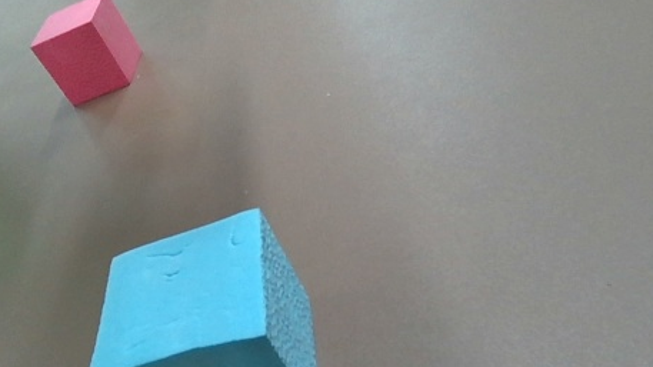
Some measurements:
Q1. If a strip of tape covers one side edge of the picture far enough to hide the pink cube at <86, 47> but not the sky-blue block at <205, 356>, which edge is it on: left or right?
A1. left

Q2. If this scene were split into depth-ordered layers for compositing, would the layer for the pink cube at <86, 47> sit below the layer for the sky-blue block at <205, 356>?
A2. yes

Q3. To crop this photo so the sky-blue block at <205, 356> is cut out but the pink cube at <86, 47> stays in, which side should be trimmed: left or right?
A3. right

Q4. In a nearest-first ordering of the sky-blue block at <205, 356> and the pink cube at <86, 47> by distance from the camera, would placing the pink cube at <86, 47> first be correct or wrong?
A4. wrong

